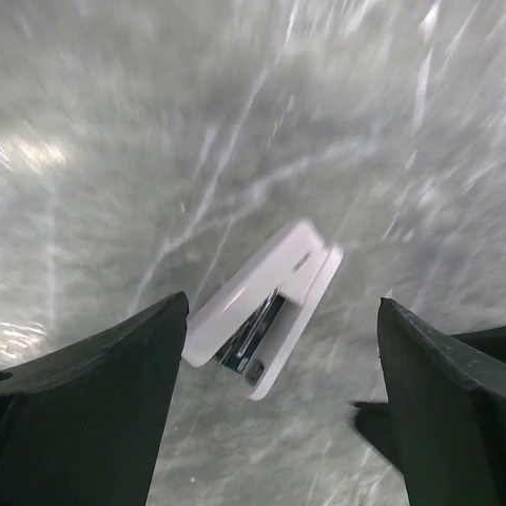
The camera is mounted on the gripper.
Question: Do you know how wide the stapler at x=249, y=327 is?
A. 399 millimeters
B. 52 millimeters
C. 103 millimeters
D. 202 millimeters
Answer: B. 52 millimeters

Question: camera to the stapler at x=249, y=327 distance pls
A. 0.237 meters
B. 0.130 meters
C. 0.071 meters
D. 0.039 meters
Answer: A. 0.237 meters

